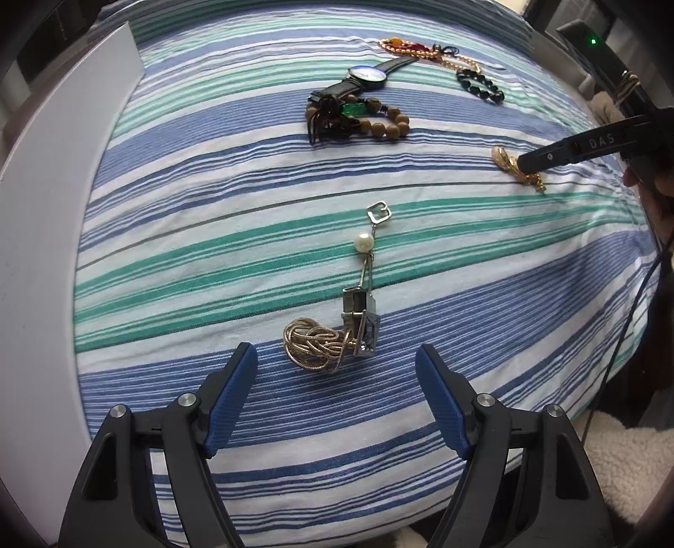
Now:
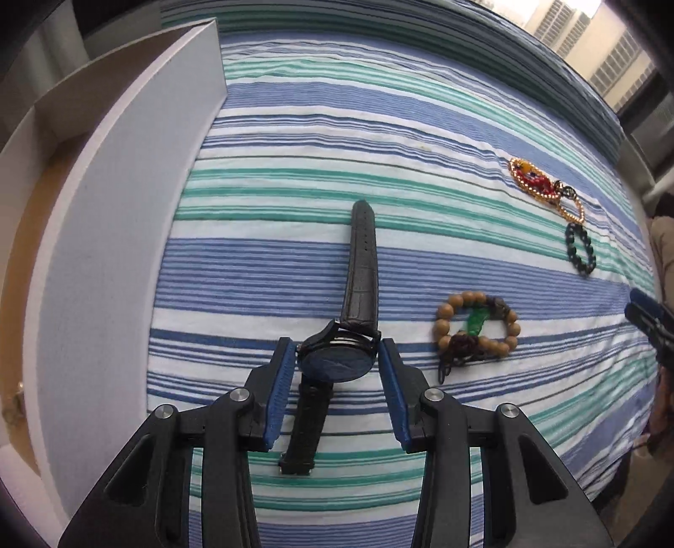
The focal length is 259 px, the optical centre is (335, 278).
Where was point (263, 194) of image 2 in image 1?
[169, 103]
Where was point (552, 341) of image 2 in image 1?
[465, 137]
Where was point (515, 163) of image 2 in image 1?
[385, 41]
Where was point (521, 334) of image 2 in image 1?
[415, 125]
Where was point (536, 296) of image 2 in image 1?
[425, 105]
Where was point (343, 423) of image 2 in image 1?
[227, 206]
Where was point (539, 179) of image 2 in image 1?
[412, 45]
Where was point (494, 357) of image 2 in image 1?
[387, 140]
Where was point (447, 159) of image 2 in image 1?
[312, 49]
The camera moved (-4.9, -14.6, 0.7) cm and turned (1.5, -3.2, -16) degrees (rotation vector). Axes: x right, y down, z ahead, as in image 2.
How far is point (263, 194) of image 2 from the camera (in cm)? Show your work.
Match in image 1: (169, 103)
Lens distortion: too large to triangulate
Depth by eye: about 18.0 cm
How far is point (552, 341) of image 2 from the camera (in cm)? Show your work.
Match in image 1: (465, 137)
Lens distortion: too large to triangulate
Depth by eye: about 17.9 cm
